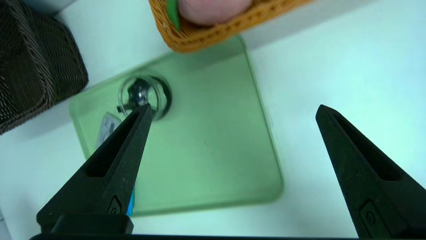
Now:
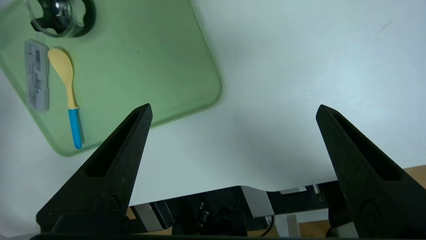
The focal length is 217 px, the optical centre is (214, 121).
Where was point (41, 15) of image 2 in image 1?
[127, 102]
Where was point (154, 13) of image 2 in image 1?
[226, 110]
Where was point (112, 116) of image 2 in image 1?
[167, 190]
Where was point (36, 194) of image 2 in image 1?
out of view
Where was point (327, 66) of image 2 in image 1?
hidden
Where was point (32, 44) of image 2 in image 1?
[109, 117]
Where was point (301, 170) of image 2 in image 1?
out of view
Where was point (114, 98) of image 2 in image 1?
[174, 175]
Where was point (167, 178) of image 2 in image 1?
out of view
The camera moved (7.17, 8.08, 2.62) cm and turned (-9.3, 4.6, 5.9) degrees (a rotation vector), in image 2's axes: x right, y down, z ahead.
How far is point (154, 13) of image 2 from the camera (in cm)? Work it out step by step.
In image 1: (226, 110)
Lens distortion: small
With the camera's turn undone = (226, 110) rotated by (9.3, -4.6, -5.9) degrees = (206, 74)
Disparity in y = 74 − 13 = 61 px
Pixels from centre = 74 − 121 = -47 px
Depth = (focal length × move down − pixels from centre × move ahead) ÷ disparity = (217 × 8.08 − (-47) × 2.62) ÷ 61 = (1753.36 − (-123.14)) ÷ 61 = 1876.5 ÷ 61 = 30.8 cm
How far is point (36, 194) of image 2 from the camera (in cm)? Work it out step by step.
In image 1: out of view, so can't triangulate
Depth ≈ 51.5 cm
